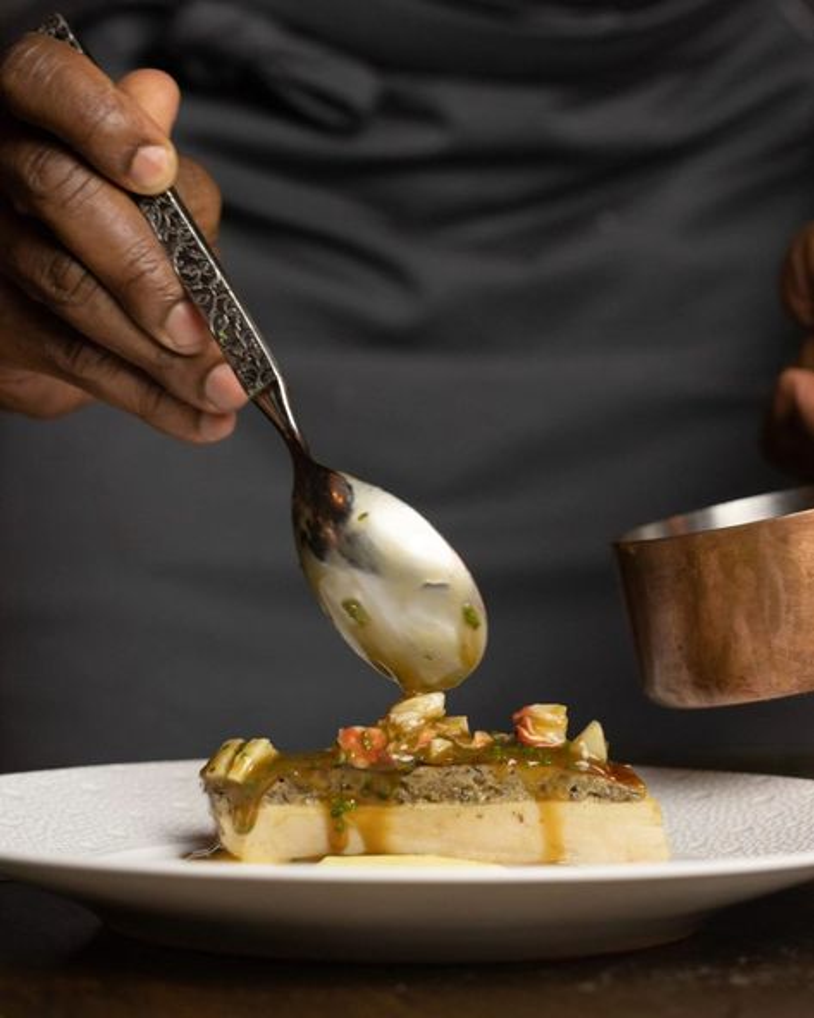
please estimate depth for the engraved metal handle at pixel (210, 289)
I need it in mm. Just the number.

681

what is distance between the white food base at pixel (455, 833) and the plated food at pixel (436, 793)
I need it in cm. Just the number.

1.1

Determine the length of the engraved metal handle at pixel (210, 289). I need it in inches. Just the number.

5.2

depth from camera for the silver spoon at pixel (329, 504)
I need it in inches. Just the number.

26.8

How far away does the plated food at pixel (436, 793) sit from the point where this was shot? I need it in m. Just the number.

0.620

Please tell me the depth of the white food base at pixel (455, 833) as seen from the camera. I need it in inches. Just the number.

24.5

